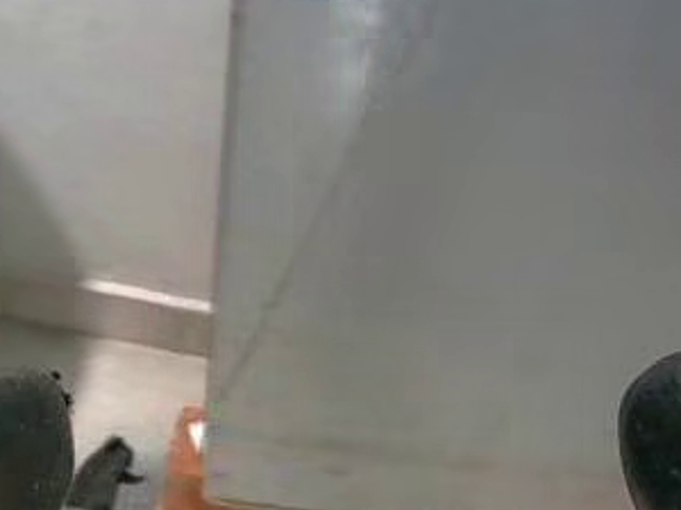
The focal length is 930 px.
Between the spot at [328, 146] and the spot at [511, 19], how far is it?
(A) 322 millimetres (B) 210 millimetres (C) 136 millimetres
(C) 136 millimetres
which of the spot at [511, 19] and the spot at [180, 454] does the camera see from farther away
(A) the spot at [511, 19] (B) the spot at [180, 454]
(B) the spot at [180, 454]
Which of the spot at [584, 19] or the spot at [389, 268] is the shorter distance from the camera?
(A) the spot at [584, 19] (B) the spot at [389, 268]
(A) the spot at [584, 19]
